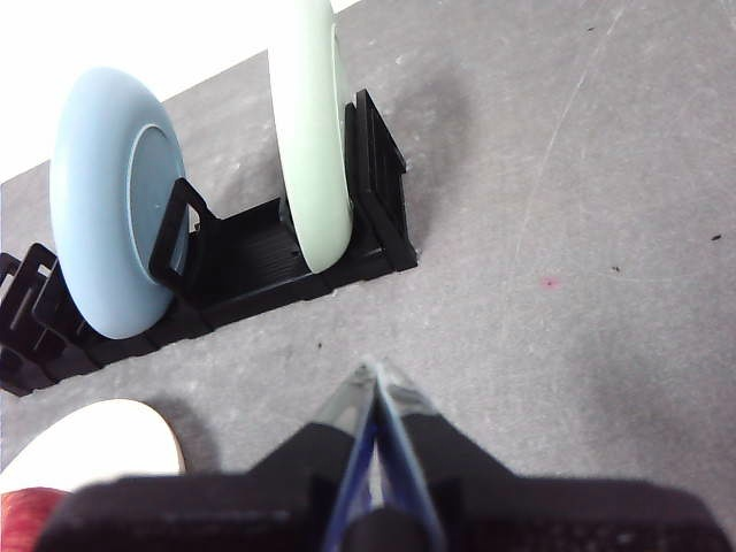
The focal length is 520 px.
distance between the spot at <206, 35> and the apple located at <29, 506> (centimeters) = 63
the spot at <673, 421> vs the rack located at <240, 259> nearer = spot at <673, 421>
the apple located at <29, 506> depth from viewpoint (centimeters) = 30
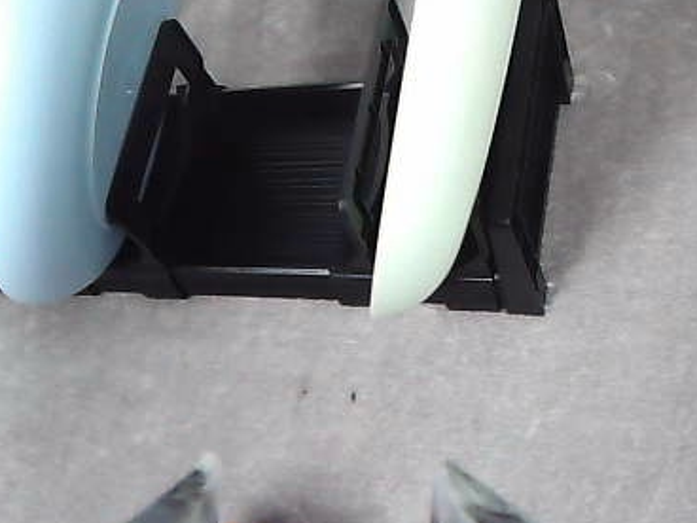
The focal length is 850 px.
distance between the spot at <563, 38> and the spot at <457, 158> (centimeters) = 17
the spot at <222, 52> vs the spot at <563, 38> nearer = spot at <563, 38>
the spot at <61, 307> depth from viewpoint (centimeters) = 46
